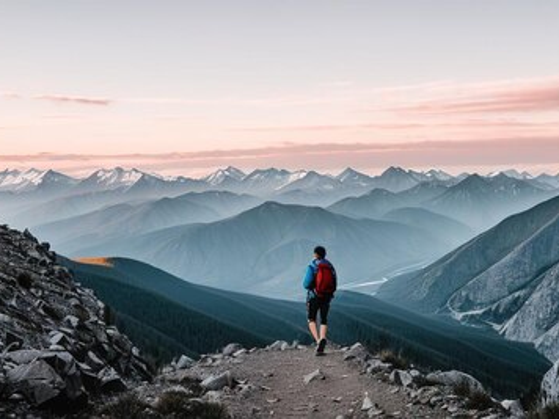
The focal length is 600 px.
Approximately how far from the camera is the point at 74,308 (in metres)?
22.8

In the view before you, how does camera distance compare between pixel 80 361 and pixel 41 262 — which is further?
pixel 41 262

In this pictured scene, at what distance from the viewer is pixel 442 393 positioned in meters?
16.2

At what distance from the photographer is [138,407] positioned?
1341cm

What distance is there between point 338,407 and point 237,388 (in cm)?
369

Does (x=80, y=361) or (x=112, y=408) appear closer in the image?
(x=112, y=408)

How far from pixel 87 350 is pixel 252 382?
17.3ft

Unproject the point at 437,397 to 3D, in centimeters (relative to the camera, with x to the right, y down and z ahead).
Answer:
(417, 497, 1567)

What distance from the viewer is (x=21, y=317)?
18.1m

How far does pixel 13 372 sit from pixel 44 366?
0.58m

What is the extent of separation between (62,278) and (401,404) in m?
17.0

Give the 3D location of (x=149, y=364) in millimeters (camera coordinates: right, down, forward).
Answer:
(-4945, 5975, 23600)

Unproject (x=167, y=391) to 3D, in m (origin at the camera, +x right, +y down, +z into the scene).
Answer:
(-2.94, 4.80, 16.15)

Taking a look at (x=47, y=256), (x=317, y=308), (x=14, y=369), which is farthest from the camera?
(x=47, y=256)

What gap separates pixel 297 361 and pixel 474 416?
1054 cm

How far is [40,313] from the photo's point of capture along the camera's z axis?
19.9m

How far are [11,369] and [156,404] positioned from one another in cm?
318

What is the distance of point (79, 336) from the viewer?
19621 millimetres

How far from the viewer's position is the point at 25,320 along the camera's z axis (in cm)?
1808

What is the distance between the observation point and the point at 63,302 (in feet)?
75.8

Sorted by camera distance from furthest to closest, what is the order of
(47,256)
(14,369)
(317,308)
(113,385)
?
(47,256)
(317,308)
(113,385)
(14,369)

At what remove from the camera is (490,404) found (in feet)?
48.6

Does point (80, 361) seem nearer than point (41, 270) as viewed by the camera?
Yes
